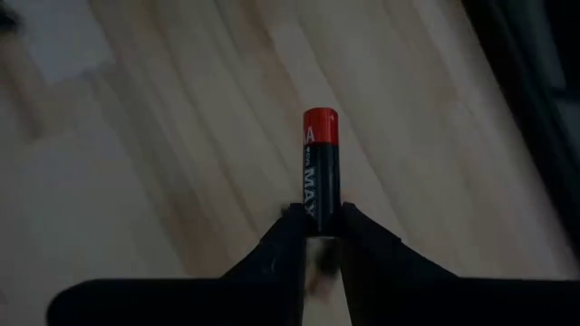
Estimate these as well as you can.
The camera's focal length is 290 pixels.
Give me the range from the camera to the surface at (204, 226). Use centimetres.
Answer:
19.4 centimetres
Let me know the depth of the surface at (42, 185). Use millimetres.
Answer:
178 millimetres
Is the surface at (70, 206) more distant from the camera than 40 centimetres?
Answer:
No
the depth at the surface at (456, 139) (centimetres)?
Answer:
23.1 centimetres
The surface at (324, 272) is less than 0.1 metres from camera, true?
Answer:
No
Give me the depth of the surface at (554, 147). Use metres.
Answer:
0.230 metres
